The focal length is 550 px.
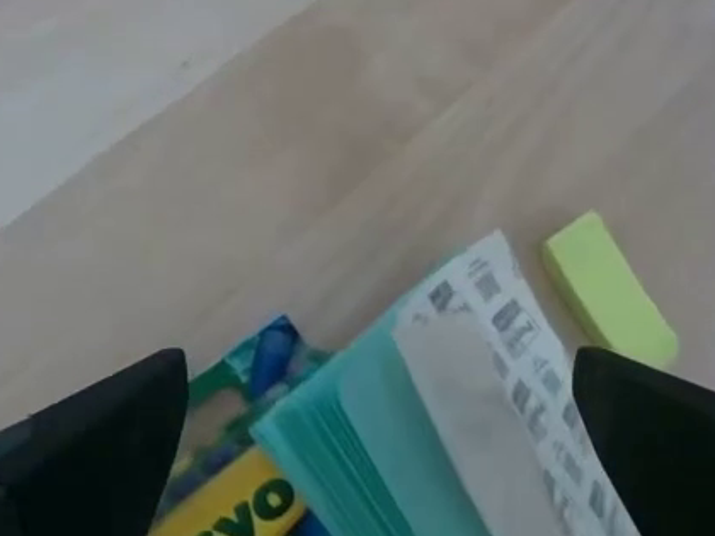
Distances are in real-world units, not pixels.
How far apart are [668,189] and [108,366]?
17.0 centimetres

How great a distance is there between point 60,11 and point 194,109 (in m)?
0.041

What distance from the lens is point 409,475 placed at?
90 millimetres

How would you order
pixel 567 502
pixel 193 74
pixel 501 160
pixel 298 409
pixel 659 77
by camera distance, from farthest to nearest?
pixel 659 77, pixel 501 160, pixel 193 74, pixel 567 502, pixel 298 409

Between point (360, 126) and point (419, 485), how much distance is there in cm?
9.7

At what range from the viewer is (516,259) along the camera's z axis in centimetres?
15.7

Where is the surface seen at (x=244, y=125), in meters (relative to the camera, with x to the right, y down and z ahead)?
(-0.030, -0.037, 0.143)

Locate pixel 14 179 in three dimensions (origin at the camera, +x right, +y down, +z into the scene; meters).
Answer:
(-0.081, -0.021, 0.126)

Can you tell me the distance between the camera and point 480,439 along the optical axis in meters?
0.096

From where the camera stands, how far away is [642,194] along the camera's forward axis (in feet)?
0.570

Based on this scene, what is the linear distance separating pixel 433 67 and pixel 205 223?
8.1 cm

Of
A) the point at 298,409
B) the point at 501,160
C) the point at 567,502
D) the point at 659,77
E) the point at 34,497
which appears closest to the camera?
the point at 34,497

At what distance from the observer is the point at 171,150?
137 mm

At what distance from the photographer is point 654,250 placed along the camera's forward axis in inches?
6.72

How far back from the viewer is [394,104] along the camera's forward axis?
0.157 m

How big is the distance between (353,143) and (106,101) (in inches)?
2.51

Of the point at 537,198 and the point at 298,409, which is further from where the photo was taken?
the point at 537,198

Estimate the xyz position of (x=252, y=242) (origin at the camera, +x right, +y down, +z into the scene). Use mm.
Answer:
(-26, -6, 138)

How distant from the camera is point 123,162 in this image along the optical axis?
5.24 inches

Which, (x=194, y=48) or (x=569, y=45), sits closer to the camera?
(x=194, y=48)

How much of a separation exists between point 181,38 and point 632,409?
0.134m

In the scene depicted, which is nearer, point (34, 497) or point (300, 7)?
point (34, 497)

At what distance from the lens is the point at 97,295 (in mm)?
126
